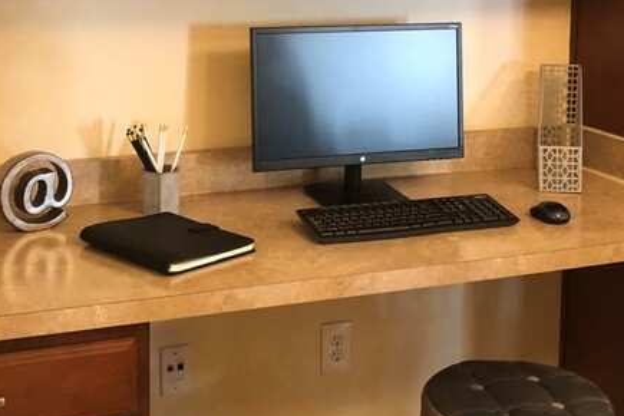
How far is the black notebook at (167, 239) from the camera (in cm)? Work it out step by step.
Opposite edges: (80, 233), (255, 247)
Physical span ≈ 31.4 cm
Span in pixels = √((255 - 80)² + (247 - 233)²) = 176 px
Focal length ≈ 1160 px
Distance = focal length × physical span / span in pixels = 1160 × 31.4 / 176 = 207.0 cm
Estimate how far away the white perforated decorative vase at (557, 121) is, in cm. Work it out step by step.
Opposite edges: (560, 64), (560, 193)
Physical span ≈ 29.2 cm
Span in pixels = 193 - 64 = 129 px
Distance = focal length × physical span / span in pixels = 1160 × 29.2 / 129 = 262.6 cm
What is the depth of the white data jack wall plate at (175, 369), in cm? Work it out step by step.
Opposite edges: (173, 344), (173, 393)
Physical span ≈ 10.8 cm
Span in pixels = 393 - 344 = 49 px
Distance = focal length × physical span / span in pixels = 1160 × 10.8 / 49 = 255.7 cm
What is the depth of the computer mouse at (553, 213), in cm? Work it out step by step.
Opposite edges: (529, 209), (571, 216)
Physical span ≈ 8.6 cm
Span in pixels = √((571 - 529)² + (216 - 209)²) = 43 px
Distance = focal length × physical span / span in pixels = 1160 × 8.6 / 43 = 232.0 cm
